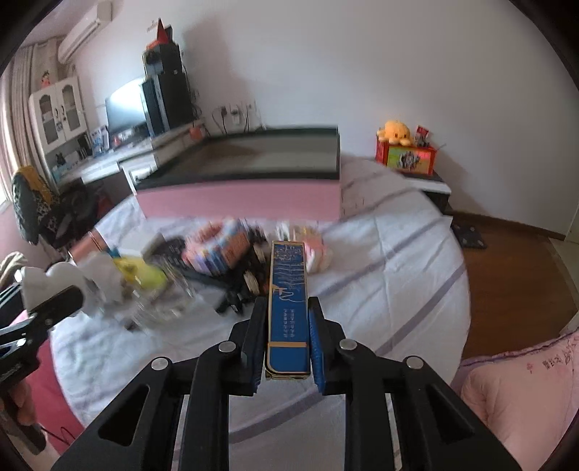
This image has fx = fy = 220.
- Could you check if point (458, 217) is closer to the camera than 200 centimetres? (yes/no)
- yes
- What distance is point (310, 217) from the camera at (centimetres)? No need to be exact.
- approximately 23 centimetres
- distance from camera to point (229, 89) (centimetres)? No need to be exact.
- approximately 107 centimetres
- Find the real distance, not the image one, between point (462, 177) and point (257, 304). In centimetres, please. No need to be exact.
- approximately 166 centimetres
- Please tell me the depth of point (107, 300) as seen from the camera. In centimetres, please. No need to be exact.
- approximately 16 centimetres
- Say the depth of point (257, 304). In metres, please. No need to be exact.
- approximately 0.10 metres
